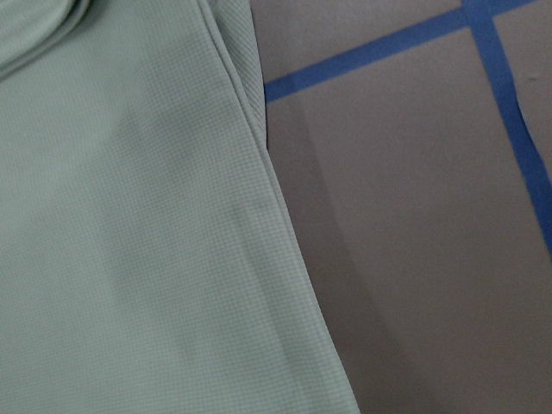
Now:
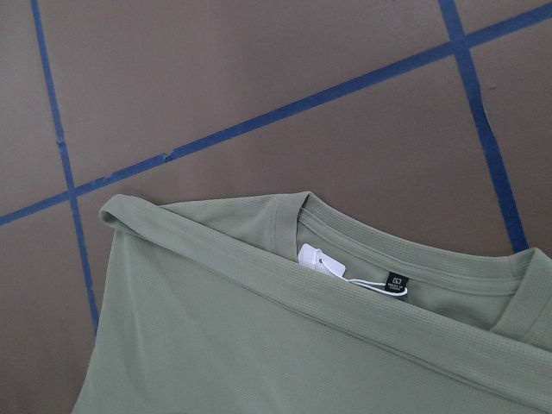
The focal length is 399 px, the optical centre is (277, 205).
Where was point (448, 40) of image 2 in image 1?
[459, 4]
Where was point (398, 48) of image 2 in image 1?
[381, 17]
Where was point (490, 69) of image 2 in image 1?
[527, 49]
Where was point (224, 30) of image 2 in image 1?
out of view
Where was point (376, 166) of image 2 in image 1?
[356, 203]
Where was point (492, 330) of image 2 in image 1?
out of view
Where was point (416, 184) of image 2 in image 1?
[420, 231]
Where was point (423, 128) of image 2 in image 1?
[428, 142]
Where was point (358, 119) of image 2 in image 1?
[324, 129]
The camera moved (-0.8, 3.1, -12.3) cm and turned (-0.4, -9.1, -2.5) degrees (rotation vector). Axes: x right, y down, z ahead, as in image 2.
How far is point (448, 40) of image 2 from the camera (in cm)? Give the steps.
In image 1: (459, 4)
Lens distortion: small
Corrected for the turn = (459, 4) rotated by (0.4, 9.1, 2.5) degrees = (553, -8)
Disparity in x = 553 - 448 = 105 px
Pixels from centre = 553 - 277 = 276 px
Depth = (focal length · move right - pixels from centre · move ahead) / disparity = (399 · (-0.8) - 276 · (-12.3)) / 105 = (-319.2 - (-3394.8)) / 105 = 3075.6 / 105 = 29.3 cm
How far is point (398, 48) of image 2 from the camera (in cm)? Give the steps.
In image 1: (381, 17)
Lens distortion: small
Corrected for the turn = (381, 17) rotated by (0.4, 9.1, 2.5) degrees = (462, 9)
Disparity in x = 462 - 398 = 64 px
Pixels from centre = 462 - 277 = 185 px
Depth = (focal length · move right - pixels from centre · move ahead) / disparity = (399 · (-0.8) - 185 · (-12.3)) / 64 = (-319.2 - (-2275.5)) / 64 = 1956.3 / 64 = 30.6 cm
